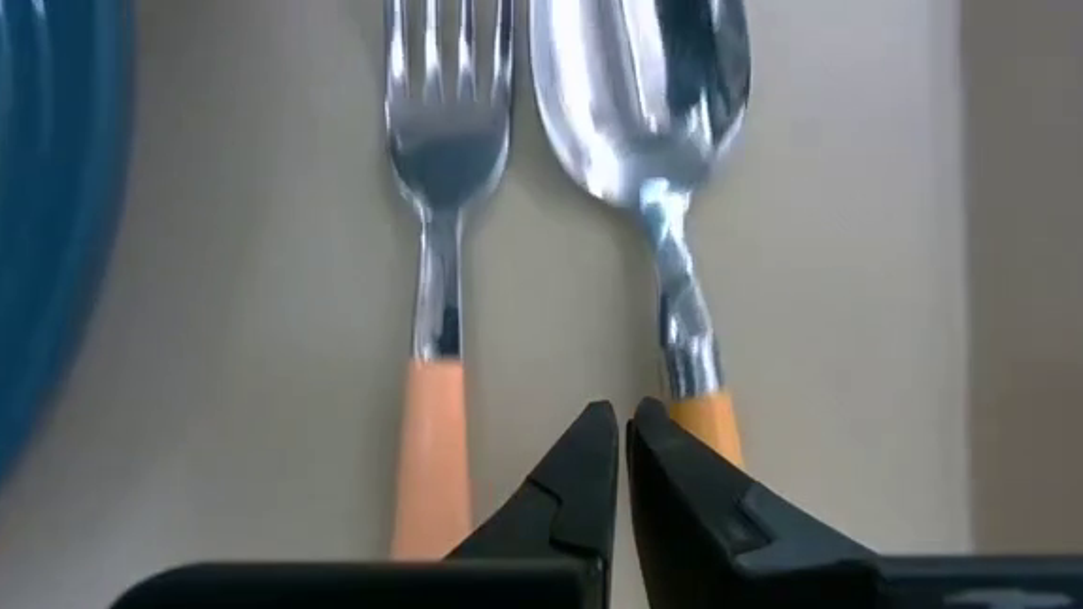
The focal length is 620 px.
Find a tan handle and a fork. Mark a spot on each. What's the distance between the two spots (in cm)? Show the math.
Tan handle: pixel (434, 464), depth ≈ 11.5 cm
Fork: pixel (448, 117), depth ≈ 12.1 cm
Difference across the image ≈ 6.7 cm
Depth difference = 12.1 − 11.5 = 0.6 cm
Straight-line distance = √(difference across the image² + depth difference²) = √(6.7² + 0.6²) = 6.7 cm
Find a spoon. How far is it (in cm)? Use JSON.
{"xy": [640, 61], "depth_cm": 12.2}
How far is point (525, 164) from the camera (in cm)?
12.7
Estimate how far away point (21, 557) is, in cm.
11.8
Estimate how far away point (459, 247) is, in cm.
12.1
